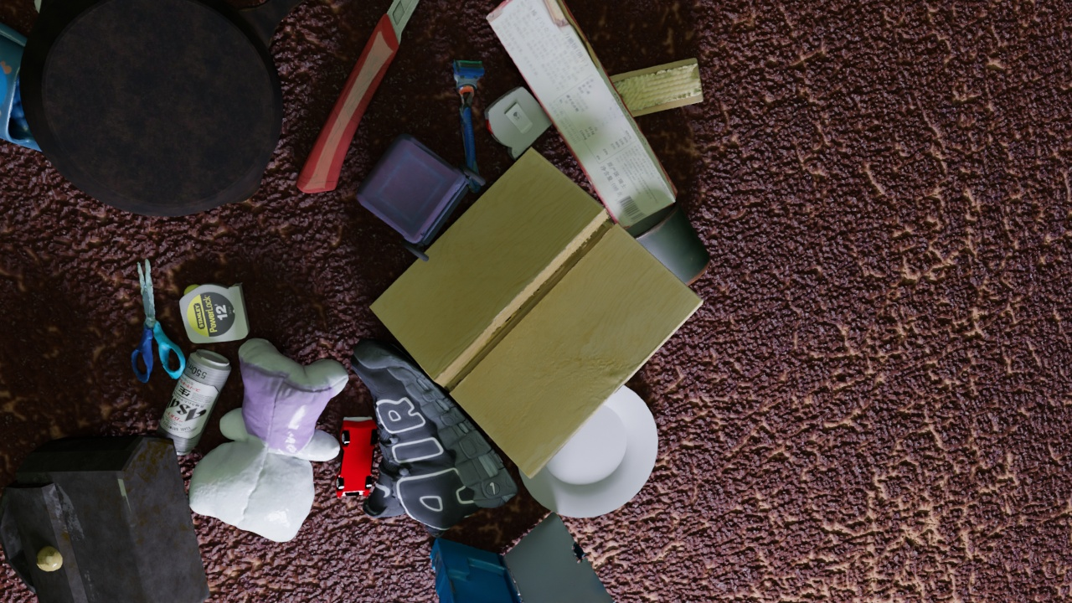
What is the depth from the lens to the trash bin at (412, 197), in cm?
76.4
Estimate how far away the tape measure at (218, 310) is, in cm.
81.5
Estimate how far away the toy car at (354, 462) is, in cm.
86.6
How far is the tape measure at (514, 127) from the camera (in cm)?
83.7
